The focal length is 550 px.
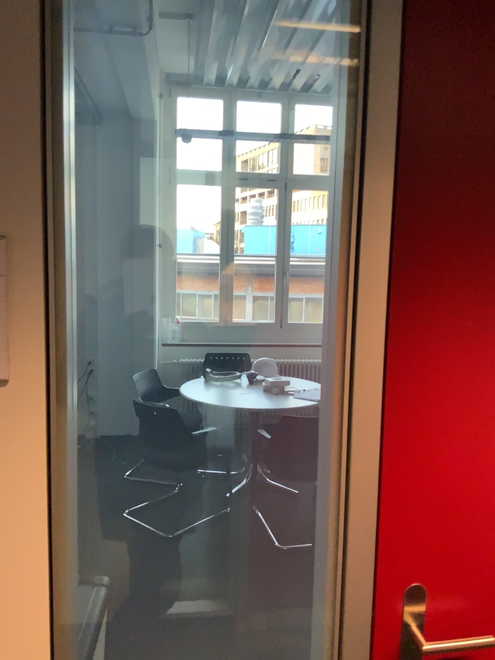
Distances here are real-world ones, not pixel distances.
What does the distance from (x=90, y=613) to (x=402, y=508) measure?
221 centimetres

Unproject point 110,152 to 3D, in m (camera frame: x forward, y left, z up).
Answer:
(2.27, 0.56, 0.71)

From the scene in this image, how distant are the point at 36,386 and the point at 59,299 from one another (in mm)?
137

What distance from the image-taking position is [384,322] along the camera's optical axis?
0.89 metres

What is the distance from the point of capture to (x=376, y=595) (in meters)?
0.94

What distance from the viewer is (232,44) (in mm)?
4156

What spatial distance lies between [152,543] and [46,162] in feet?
9.63

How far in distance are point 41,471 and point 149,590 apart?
227 cm

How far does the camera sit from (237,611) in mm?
2662

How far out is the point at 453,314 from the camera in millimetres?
902

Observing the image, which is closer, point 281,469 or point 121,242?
point 121,242

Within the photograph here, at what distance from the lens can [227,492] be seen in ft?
13.1

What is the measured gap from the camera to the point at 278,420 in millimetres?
3240

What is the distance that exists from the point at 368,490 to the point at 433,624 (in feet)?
0.93

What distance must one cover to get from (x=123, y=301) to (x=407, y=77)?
1.20m

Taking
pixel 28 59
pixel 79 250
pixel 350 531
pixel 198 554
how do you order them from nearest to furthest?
1. pixel 28 59
2. pixel 350 531
3. pixel 79 250
4. pixel 198 554

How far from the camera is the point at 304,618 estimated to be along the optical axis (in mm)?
2582

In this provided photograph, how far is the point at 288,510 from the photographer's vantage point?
3.69 metres

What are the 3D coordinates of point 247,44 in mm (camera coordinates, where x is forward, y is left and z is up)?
(4152, -8, 2117)

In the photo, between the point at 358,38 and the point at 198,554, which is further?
the point at 198,554

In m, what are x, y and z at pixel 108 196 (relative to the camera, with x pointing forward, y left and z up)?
(2.27, 0.57, 0.53)

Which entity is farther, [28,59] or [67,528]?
[67,528]

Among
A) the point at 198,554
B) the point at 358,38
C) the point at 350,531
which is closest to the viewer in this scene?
the point at 358,38
